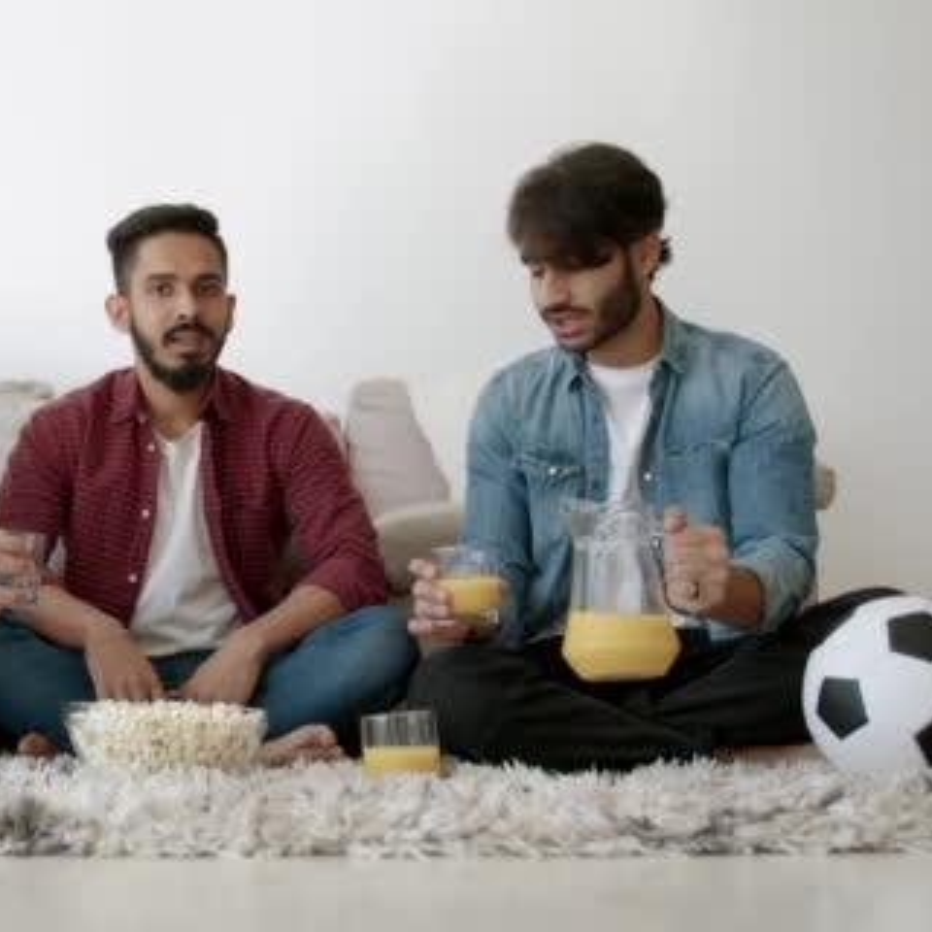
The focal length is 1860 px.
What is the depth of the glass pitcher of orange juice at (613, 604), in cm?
205.5
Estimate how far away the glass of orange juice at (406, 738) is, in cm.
201.8
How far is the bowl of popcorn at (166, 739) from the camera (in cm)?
207.6
